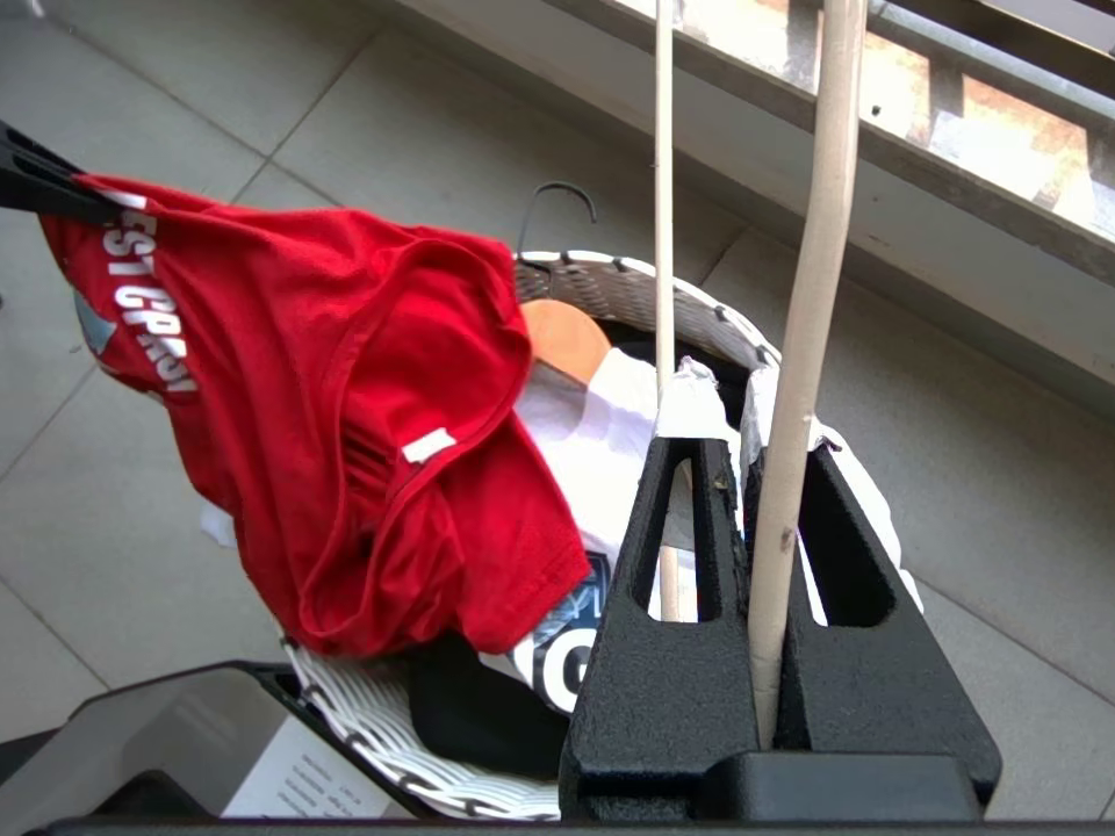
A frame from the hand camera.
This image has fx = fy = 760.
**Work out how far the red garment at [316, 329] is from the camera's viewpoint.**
40.8cm.

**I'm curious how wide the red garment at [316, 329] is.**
20.1cm.

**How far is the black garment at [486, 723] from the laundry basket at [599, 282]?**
28.9cm.

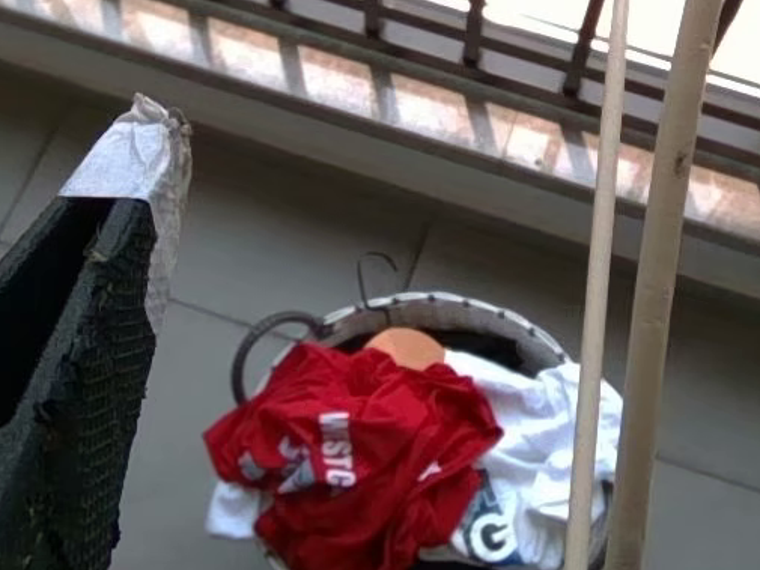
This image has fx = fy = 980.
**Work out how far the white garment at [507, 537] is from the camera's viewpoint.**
95.0cm.

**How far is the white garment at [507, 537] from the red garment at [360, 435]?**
18.4cm.

